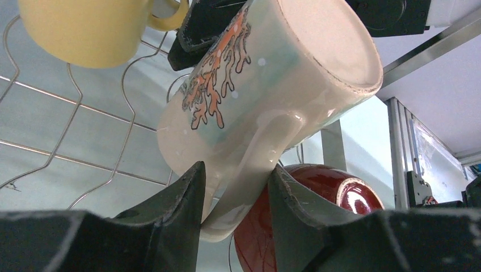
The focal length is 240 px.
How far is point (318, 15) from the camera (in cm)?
10.9
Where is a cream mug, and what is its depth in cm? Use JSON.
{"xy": [272, 85], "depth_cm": 10.3}
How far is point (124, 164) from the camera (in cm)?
21.6
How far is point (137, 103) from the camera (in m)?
0.24
